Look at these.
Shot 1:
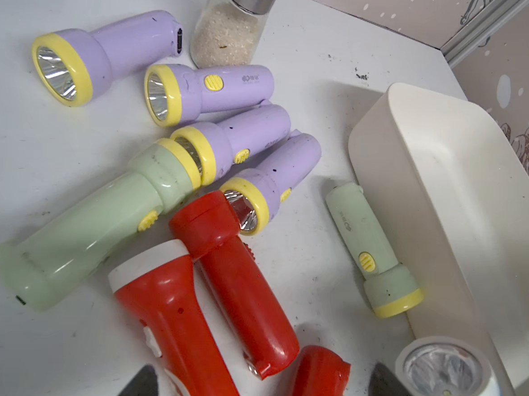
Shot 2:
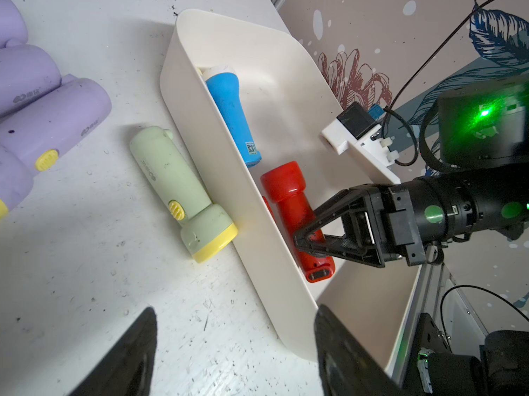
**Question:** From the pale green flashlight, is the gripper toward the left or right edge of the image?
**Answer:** Right.

